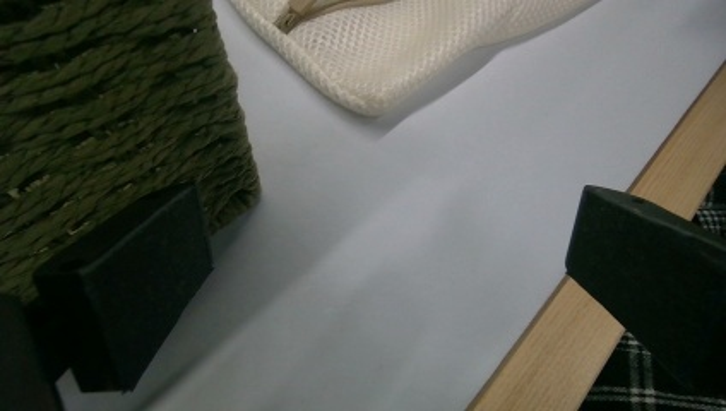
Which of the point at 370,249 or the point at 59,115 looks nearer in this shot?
the point at 59,115

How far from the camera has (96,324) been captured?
0.187 ft

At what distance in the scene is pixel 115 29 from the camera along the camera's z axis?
2.76 inches

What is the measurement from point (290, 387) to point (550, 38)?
22.7cm

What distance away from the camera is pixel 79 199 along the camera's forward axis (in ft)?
0.289

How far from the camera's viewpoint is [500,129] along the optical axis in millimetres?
177

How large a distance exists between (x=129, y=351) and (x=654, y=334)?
0.310 feet

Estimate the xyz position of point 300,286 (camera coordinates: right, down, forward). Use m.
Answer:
(-0.022, 0.029, 0.131)

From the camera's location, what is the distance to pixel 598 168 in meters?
0.172

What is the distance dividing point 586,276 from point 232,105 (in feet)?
0.327

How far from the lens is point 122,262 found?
6.1cm

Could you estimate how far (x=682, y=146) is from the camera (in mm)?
187

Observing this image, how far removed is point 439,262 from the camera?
0.142m

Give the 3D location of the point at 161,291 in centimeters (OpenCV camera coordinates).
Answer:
(-3.9, 1.6, 7.1)

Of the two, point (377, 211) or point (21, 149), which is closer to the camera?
point (21, 149)

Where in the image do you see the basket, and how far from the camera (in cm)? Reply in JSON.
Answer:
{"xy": [103, 110], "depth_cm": 7.7}

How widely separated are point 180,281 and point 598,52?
9.71 inches

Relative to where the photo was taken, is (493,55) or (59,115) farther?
(493,55)
